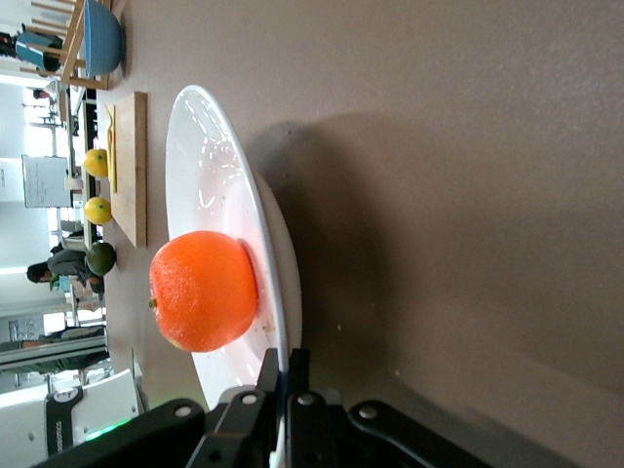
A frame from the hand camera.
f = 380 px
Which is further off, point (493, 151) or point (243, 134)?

Point (243, 134).

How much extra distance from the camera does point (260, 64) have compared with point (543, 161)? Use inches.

5.6 in.

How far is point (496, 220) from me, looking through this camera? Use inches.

4.8 in.

